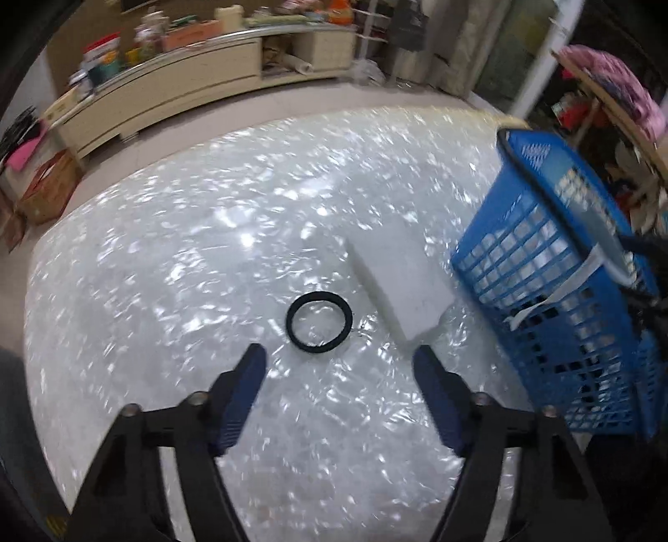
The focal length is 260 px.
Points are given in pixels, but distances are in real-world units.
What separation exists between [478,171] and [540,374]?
28.1 centimetres

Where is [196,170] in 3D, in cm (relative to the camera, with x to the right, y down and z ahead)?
(-16.0, -12.3, 23.9)

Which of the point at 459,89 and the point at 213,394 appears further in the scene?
the point at 459,89

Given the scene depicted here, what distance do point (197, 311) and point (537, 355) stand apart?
0.878ft

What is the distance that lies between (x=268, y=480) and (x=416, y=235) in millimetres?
240

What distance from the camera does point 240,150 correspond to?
0.259 m

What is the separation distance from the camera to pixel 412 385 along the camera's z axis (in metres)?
0.172

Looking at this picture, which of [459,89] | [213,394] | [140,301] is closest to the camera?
[213,394]

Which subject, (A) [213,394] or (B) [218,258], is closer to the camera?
(A) [213,394]

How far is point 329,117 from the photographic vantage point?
0.310 meters

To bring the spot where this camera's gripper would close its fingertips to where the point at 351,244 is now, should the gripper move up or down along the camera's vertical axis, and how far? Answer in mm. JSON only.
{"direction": "up", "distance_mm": 62}

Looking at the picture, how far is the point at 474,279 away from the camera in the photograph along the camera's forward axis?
0.194 m

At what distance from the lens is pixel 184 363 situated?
0.516 feet

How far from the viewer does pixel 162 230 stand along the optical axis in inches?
7.94

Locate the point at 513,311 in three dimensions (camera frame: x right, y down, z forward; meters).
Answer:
(0.134, 0.024, 0.161)

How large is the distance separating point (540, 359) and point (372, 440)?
142 millimetres

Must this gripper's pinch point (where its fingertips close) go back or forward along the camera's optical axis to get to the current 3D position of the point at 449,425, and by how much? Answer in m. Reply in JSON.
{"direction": "back", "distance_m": 0.062}

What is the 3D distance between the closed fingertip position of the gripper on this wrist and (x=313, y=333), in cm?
5.3

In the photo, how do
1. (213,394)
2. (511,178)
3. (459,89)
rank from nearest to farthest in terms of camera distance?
(213,394)
(511,178)
(459,89)

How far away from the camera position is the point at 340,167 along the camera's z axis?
261 millimetres

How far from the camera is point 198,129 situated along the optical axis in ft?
3.037

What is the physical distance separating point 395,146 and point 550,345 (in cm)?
28.5

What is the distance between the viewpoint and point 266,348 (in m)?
0.172

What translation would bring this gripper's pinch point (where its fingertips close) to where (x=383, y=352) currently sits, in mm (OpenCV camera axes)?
(33, 19, 50)

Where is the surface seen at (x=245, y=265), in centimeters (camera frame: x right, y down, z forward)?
(-7.5, -1.2, 19.7)

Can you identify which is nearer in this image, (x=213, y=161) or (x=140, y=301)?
(x=140, y=301)

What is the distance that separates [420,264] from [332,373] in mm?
107
